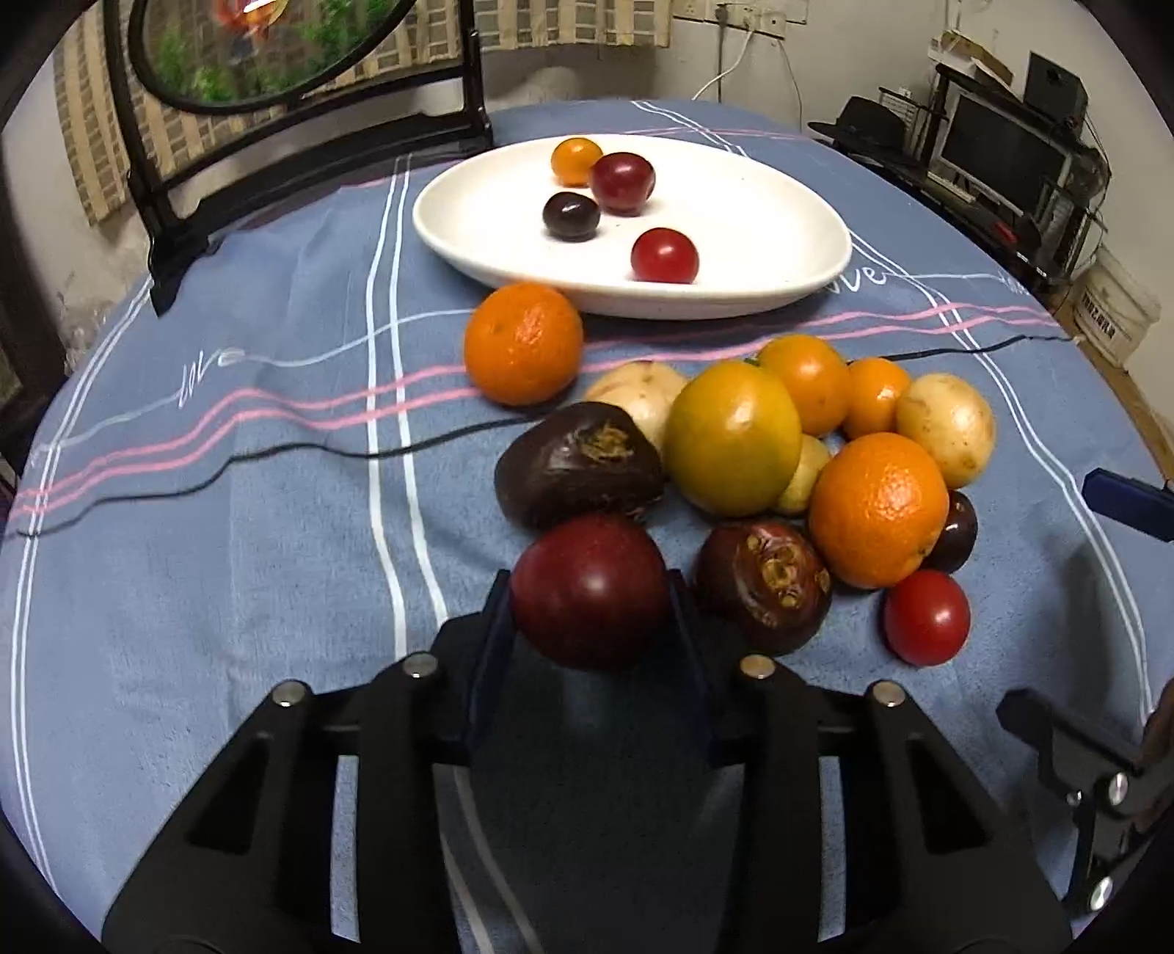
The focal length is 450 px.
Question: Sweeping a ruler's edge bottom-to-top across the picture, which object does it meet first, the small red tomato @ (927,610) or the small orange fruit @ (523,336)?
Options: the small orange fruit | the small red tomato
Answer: the small red tomato

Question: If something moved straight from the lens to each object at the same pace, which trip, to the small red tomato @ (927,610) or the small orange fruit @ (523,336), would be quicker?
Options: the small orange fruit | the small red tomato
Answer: the small red tomato

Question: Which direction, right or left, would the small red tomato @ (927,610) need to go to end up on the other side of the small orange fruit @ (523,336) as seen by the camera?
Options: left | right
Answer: left

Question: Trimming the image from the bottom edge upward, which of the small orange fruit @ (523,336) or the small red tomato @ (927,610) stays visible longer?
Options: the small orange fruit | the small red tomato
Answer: the small orange fruit

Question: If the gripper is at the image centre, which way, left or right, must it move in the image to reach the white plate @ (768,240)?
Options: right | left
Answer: right

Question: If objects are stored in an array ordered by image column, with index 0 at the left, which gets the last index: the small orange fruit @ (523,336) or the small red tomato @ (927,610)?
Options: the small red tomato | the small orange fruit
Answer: the small red tomato

